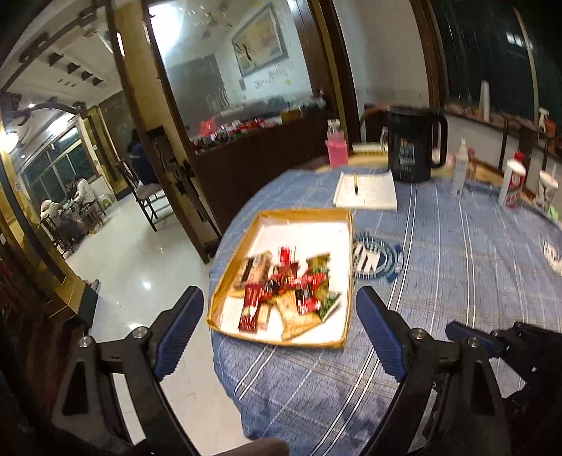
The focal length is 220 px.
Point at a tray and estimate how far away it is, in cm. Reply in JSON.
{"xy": [317, 232], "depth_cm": 49.2}
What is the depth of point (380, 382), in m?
0.217
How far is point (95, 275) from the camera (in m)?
1.916
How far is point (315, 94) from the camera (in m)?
1.577
